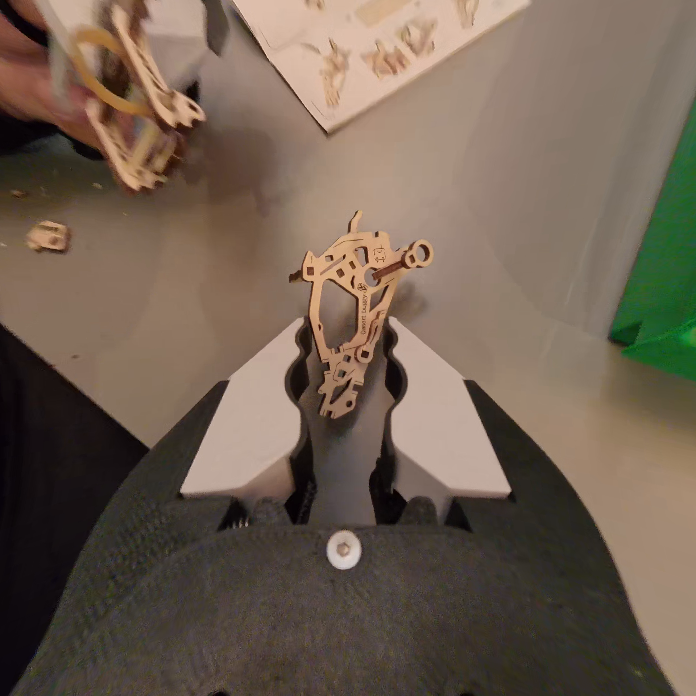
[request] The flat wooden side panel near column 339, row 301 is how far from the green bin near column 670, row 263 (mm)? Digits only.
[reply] 148
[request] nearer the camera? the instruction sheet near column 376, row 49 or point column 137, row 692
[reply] point column 137, row 692
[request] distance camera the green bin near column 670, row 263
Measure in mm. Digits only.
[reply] 119
